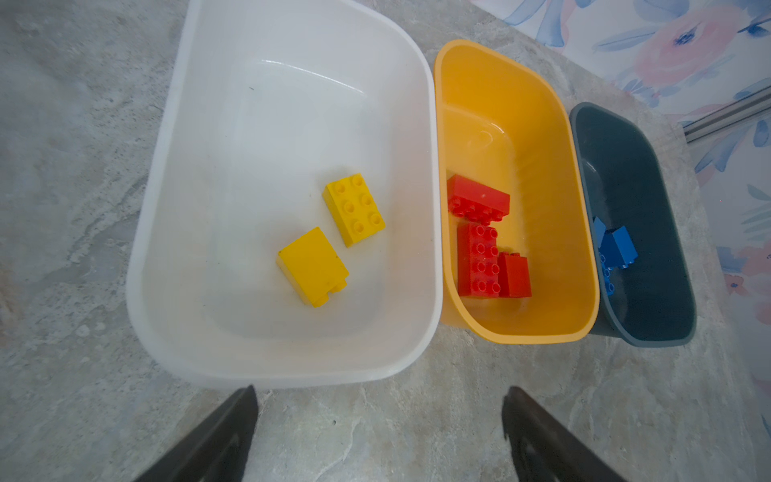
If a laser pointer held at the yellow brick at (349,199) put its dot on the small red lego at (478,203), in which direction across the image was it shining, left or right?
right
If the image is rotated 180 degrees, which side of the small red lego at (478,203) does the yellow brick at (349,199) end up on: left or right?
right
